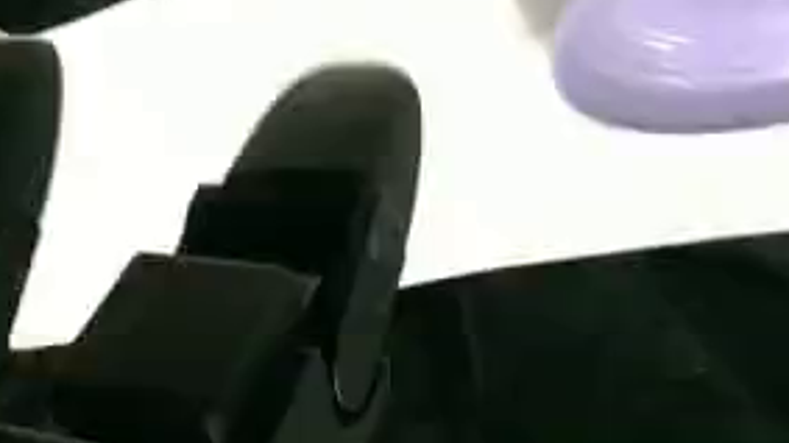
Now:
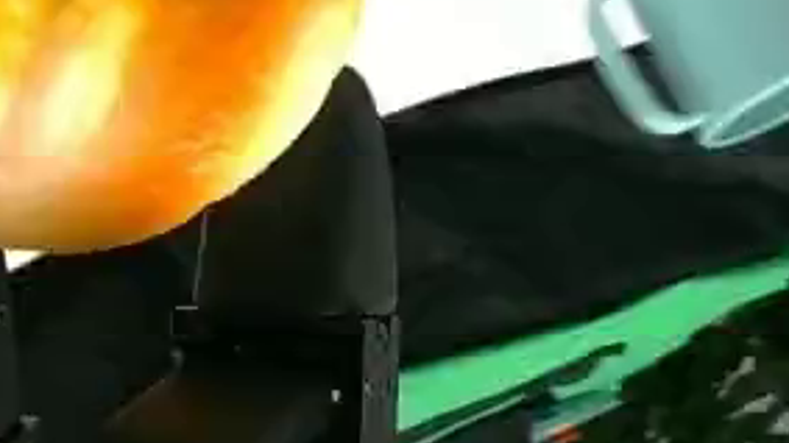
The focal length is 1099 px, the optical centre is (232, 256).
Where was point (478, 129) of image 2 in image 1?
[757, 262]
